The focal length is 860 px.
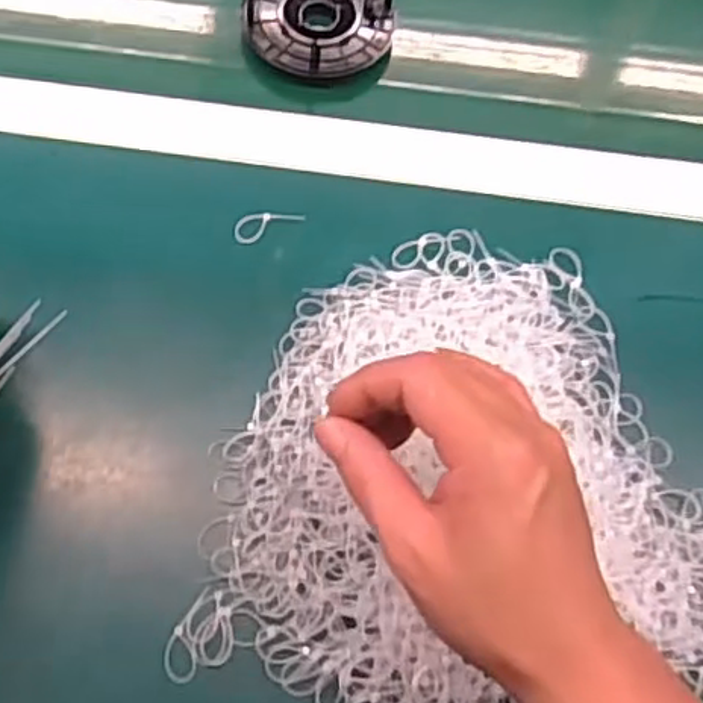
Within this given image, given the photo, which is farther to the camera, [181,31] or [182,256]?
[181,31]

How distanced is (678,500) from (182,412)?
0.842 feet

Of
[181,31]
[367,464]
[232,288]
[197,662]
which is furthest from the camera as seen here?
[181,31]

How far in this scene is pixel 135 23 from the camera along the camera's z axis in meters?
0.555

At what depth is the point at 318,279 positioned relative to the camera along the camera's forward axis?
49.9cm

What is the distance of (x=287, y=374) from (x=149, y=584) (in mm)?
123

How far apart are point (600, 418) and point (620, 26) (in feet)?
2.378

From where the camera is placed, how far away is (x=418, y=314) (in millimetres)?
477

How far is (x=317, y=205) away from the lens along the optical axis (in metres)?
0.517

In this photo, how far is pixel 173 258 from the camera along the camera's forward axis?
0.495m

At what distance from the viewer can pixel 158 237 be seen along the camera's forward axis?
49.7cm

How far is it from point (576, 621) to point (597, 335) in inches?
8.28

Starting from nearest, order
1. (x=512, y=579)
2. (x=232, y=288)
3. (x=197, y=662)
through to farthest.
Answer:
(x=512, y=579)
(x=197, y=662)
(x=232, y=288)

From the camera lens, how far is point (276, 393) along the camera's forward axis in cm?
46.9

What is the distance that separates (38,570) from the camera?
436 mm

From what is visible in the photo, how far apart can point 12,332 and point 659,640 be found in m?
0.356

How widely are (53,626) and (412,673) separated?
0.168m

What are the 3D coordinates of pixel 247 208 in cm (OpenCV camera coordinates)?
(-6.2, -8.6, 50.8)

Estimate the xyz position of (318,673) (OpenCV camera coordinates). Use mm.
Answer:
(-17, 143, 431)

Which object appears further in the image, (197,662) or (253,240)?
(253,240)

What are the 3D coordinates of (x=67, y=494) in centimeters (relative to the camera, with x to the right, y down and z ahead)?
(-14.5, 7.1, 44.8)

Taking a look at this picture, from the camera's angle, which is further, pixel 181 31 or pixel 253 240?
pixel 181 31

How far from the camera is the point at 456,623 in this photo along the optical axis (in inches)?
12.98
